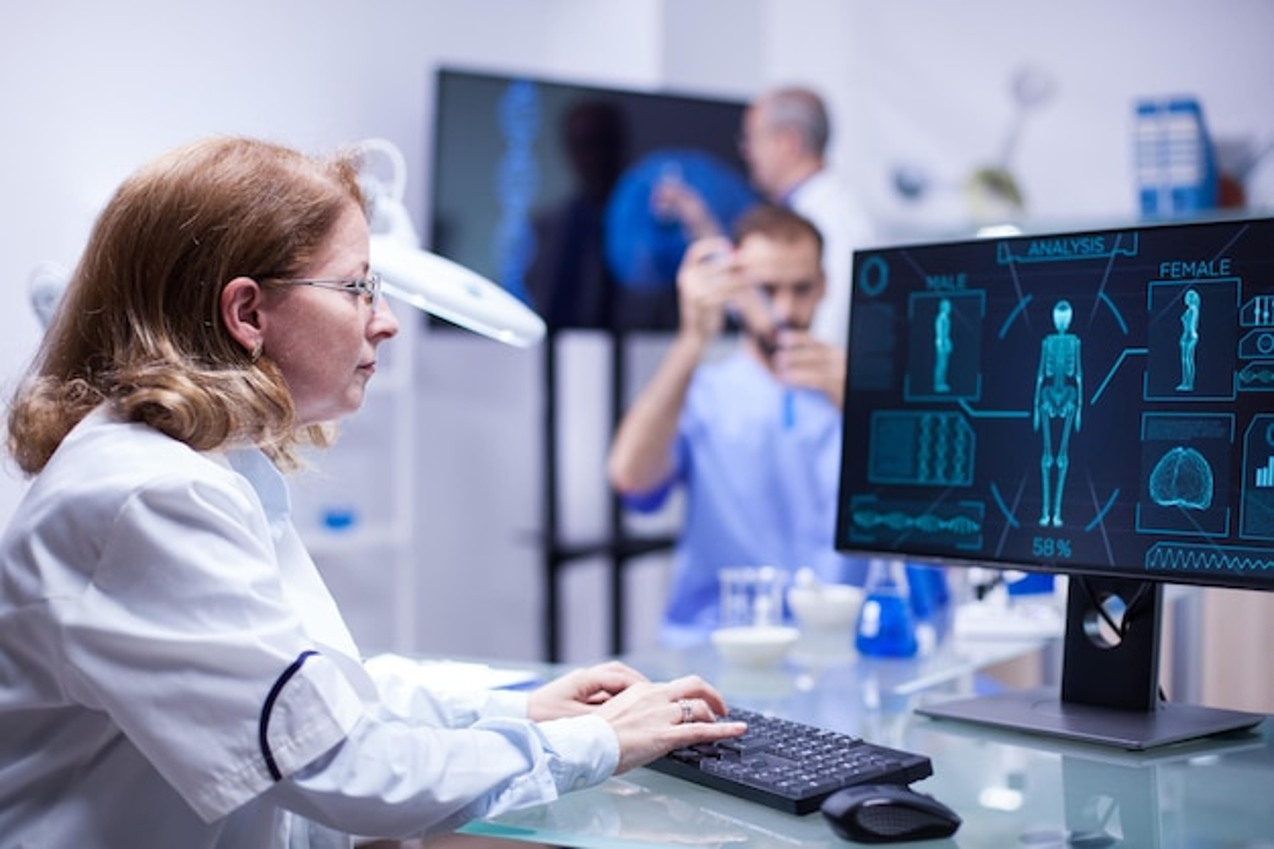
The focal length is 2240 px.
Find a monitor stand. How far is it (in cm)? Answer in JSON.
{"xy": [1104, 678], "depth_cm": 192.0}
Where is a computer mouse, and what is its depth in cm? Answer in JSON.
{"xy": [888, 815], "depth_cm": 160.8}
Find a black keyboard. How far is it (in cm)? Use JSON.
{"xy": [790, 764], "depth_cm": 173.3}
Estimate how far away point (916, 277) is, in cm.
201.4
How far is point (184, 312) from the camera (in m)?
1.726
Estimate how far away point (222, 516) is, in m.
1.588
